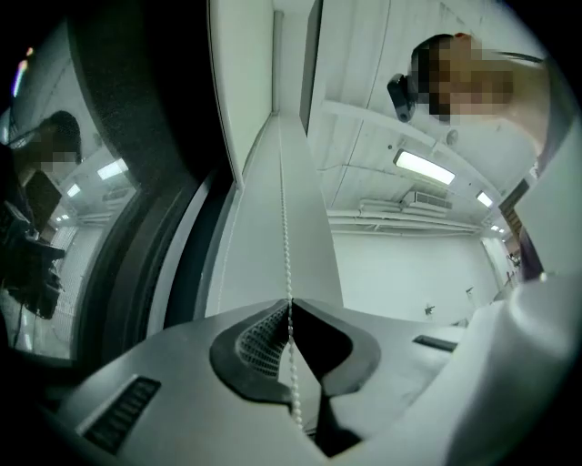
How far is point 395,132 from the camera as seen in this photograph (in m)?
1.163

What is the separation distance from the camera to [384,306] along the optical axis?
5.782 ft

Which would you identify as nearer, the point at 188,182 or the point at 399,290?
the point at 188,182

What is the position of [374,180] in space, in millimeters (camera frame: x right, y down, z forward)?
(1232, -774, 1760)

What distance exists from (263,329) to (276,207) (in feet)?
0.931

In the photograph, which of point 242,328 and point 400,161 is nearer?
point 242,328

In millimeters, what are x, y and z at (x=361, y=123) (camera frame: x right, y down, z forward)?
(766, -1184, 1143)

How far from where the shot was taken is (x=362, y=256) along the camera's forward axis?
2.140 meters

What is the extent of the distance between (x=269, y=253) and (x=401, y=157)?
1.802 metres

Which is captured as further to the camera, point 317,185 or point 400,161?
point 400,161

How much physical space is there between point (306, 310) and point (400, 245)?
3.009 m

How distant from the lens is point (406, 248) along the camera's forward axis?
2185 mm

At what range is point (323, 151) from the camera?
145.1 centimetres

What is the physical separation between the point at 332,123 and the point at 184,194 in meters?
1.579

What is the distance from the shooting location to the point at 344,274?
2.019 m

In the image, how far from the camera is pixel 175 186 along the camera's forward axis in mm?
185

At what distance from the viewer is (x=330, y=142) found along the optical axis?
1.354 m
